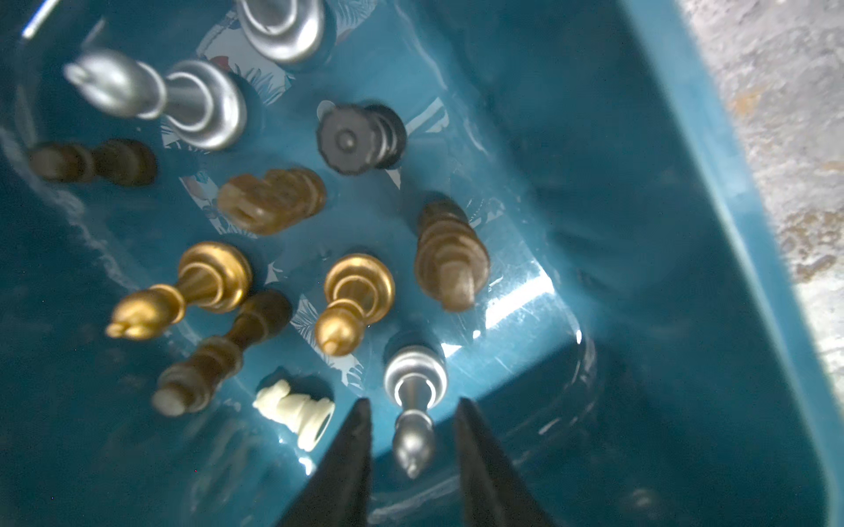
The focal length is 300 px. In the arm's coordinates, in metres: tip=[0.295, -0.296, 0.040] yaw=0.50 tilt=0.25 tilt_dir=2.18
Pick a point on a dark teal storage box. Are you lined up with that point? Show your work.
Dark teal storage box: pixel (631, 354)
Spot straight below the gripper: (416, 415)
Offset right in the image ~ 0.069 m
Offset up in the image ~ 0.018 m
Image right, in the arm's axes = (cos(yaw), sin(yaw)) = (cos(0.50), sin(0.50)) = (0.878, 0.479)
Image up, in the arm's axes = (-sin(yaw), cos(yaw)) = (-0.479, 0.878)
Move = offset right * image right + offset up * image up = 0.069 * (0.878, 0.479) + 0.018 * (-0.479, 0.878) = (0.052, 0.049) m
New position = tip + move = (0.295, -0.296) + (0.052, 0.049) = (0.347, -0.247) m
Length of the move = sqrt(0.052**2 + 0.049**2) = 0.071 m
Lined up (within 0.02 m)? 0.071 >= 0.02, so no
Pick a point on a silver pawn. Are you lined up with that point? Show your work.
Silver pawn: pixel (194, 95)
Spot straight below the gripper: (416, 415)
Offset right in the image ~ -0.063 m
Offset up in the image ~ 0.091 m
Image right, in the arm's axes = (cos(yaw), sin(yaw)) = (cos(0.50), sin(0.50)) = (0.878, 0.479)
Image up, in the arm's axes = (-sin(yaw), cos(yaw)) = (-0.479, 0.878)
Move = offset right * image right + offset up * image up = -0.063 * (0.878, 0.479) + 0.091 * (-0.479, 0.878) = (-0.099, 0.050) m
New position = tip + move = (0.295, -0.296) + (-0.099, 0.050) = (0.196, -0.246) m
Length of the move = sqrt((-0.099)**2 + 0.050**2) = 0.111 m
Lined up (within 0.02 m)? 0.111 >= 0.02, so no
